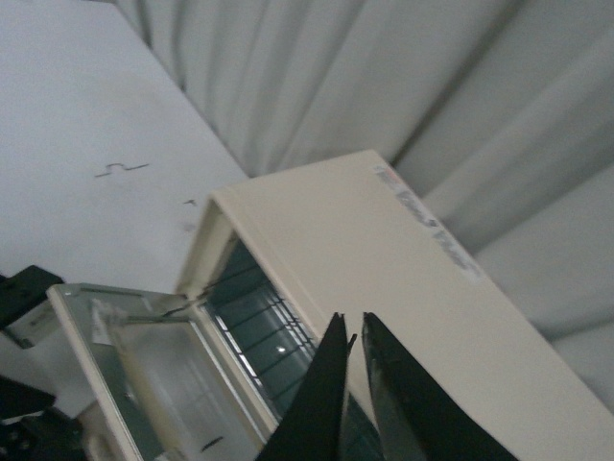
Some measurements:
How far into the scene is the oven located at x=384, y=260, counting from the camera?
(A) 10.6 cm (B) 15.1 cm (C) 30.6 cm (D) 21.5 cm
C
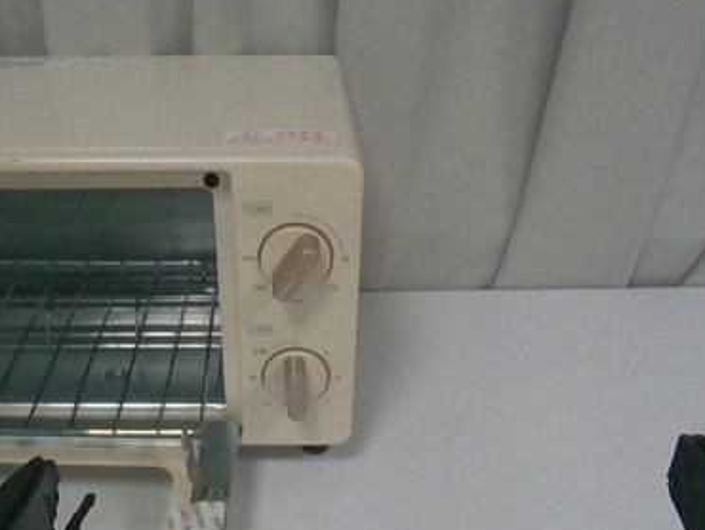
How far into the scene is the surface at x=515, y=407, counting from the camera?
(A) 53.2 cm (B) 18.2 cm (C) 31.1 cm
A
